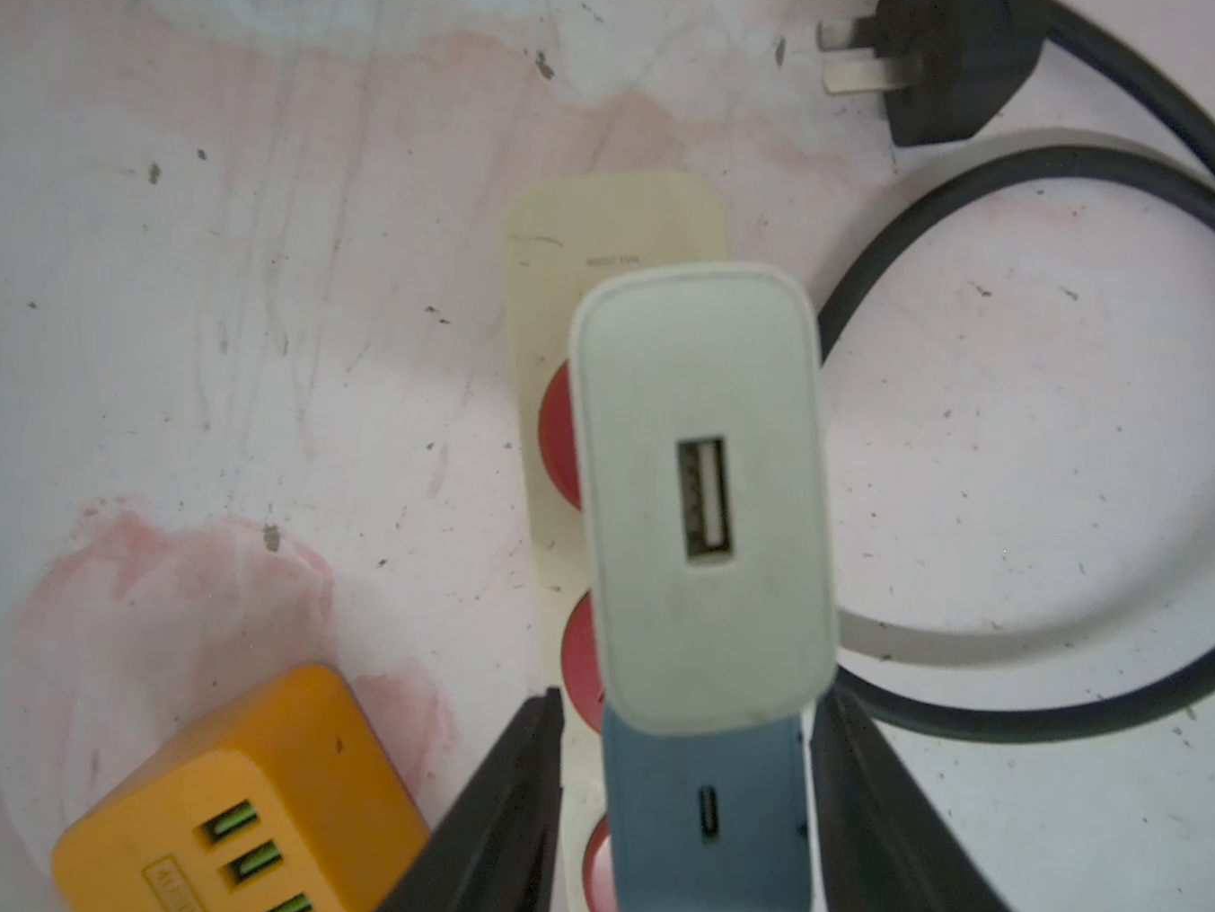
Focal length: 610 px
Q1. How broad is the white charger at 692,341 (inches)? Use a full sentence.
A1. In reality, the white charger at 692,341 is 1.0 in wide.

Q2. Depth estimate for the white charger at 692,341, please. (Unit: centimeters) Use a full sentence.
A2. The white charger at 692,341 sits 6.2 cm from the camera.

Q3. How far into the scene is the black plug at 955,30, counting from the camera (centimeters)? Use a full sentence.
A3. The range from the camera to the black plug at 955,30 is 11.1 cm.

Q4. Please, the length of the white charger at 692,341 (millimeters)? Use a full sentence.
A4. Judging from the image, the white charger at 692,341 is about 46 mm long.

